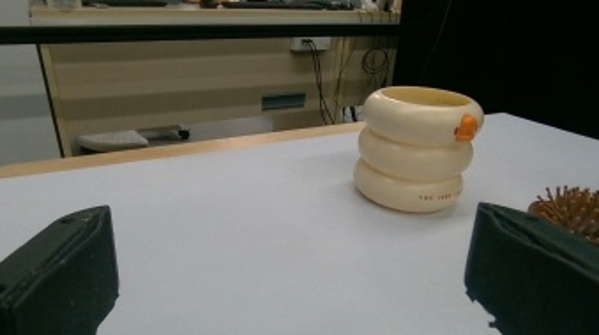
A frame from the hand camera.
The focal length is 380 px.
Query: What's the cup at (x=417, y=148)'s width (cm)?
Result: About 9.7 cm.
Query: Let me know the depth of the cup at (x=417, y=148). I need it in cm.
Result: About 32.6 cm.
